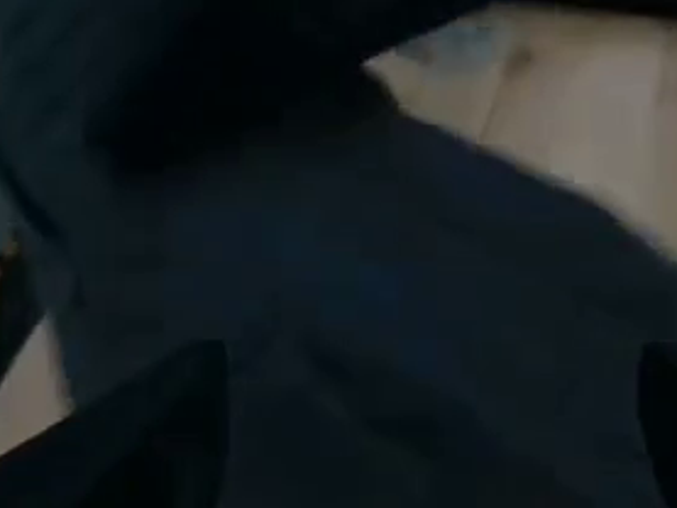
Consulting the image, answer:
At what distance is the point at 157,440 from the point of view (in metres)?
0.079

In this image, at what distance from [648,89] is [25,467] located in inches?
18.62

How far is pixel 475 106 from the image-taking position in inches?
18.96

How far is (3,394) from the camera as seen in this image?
39.9 centimetres

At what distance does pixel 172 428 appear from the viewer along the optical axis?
0.084 m

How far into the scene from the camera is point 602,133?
0.456 m

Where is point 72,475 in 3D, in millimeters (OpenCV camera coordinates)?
(-23, 19, 68)

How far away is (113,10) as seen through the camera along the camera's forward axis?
127mm

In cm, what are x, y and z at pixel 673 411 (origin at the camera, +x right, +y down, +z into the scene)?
(4.1, 1.9, 9.6)

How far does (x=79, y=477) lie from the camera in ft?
0.223

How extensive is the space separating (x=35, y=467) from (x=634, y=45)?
0.503m

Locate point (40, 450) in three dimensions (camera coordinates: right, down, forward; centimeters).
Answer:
(-2.7, 1.8, 7.3)

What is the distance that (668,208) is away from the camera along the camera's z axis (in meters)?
0.421

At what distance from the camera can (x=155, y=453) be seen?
0.258 feet

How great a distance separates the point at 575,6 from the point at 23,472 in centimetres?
52.3

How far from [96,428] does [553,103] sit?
440 mm
